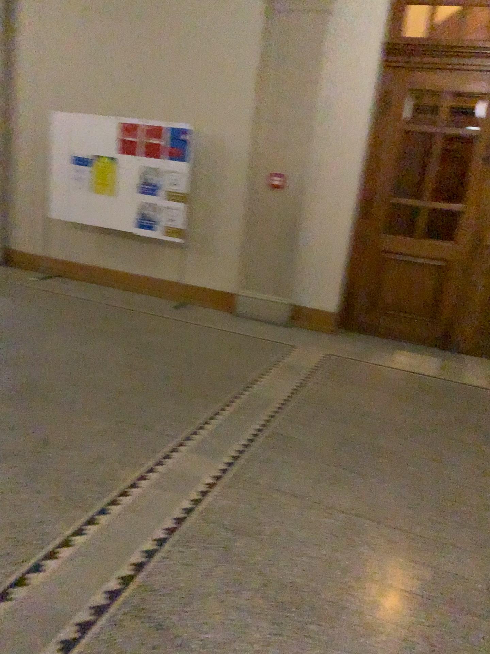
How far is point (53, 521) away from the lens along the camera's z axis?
7.29 ft

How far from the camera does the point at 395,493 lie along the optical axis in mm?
2766

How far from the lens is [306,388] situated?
4.05m

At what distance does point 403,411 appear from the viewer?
3.87 metres

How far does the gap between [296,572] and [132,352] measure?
263cm

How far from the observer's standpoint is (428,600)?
6.65 ft

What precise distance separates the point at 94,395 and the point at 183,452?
2.84ft

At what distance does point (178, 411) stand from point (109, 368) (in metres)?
0.84

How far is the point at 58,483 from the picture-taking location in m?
2.49

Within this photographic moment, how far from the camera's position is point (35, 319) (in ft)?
16.0

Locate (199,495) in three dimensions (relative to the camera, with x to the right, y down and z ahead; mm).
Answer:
(-212, 828, 2549)

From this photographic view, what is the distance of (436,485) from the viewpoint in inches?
114

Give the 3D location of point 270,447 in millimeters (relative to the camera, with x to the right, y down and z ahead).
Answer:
(152, 728, 3098)

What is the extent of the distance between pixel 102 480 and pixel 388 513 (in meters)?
1.36

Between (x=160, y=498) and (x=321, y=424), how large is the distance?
4.38ft

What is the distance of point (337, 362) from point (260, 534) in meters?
2.60

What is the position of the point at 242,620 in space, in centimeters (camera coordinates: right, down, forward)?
(-1, 102, 183)

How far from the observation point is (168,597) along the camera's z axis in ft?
6.23
